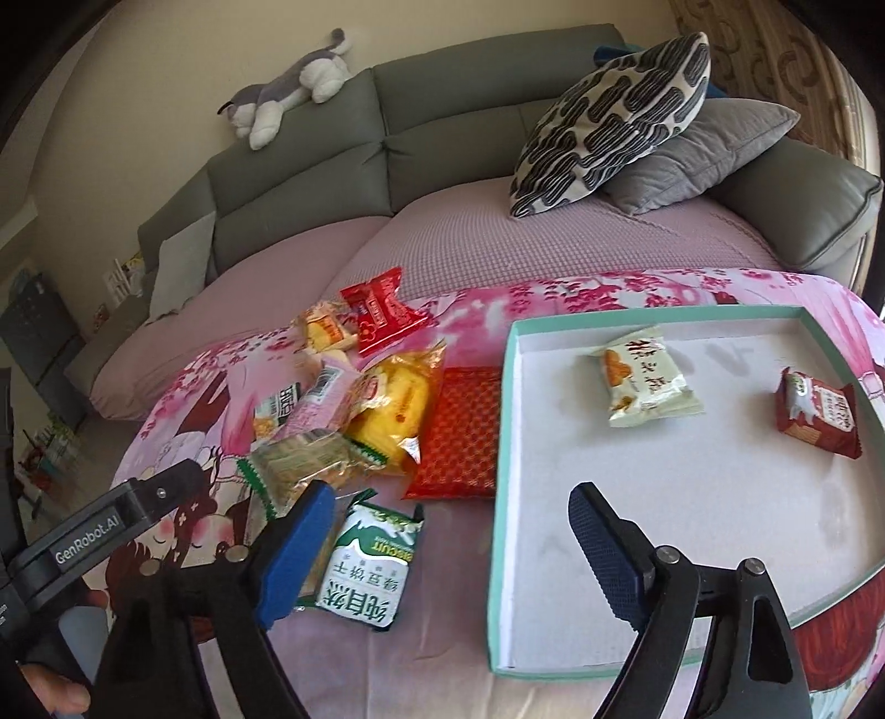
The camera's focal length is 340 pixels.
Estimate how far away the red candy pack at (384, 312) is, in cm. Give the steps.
Actual size ≈ 6.7 cm
Edge pixels: (368, 281), (398, 340)
Size in pixels = √((398 - 368)² + (340 - 281)²) = 66 px
Depth = focal length · actual size / size in pixels = 340 · 6.7 / 66 = 34.5 cm
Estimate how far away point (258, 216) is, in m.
0.906
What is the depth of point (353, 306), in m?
0.338
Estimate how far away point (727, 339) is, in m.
0.214
